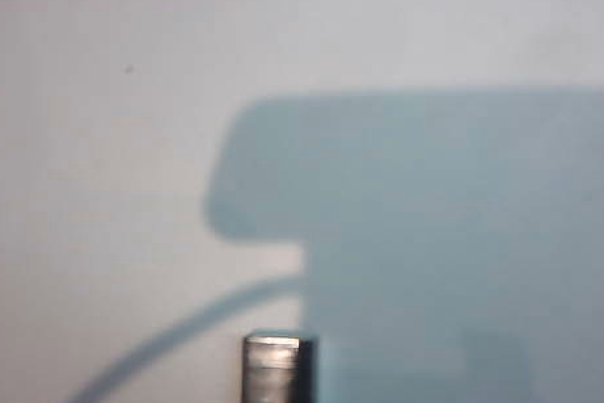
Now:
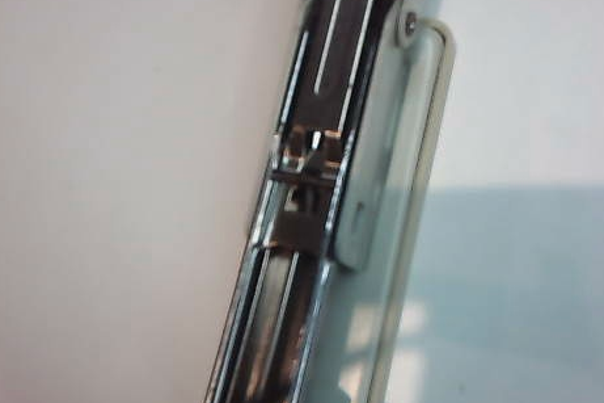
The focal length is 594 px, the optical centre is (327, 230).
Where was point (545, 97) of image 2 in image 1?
out of view
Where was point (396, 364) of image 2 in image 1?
out of view
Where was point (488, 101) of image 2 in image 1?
out of view
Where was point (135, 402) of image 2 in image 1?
out of view
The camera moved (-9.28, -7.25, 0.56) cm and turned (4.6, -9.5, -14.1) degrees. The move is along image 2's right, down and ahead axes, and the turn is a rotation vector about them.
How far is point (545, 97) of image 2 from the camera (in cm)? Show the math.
Same point in image 1: out of view, so can't triangulate
Estimated depth ≈ 12.9 cm
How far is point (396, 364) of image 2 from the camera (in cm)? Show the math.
Same point in image 1: out of view, so can't triangulate
Estimated depth ≈ 12.8 cm
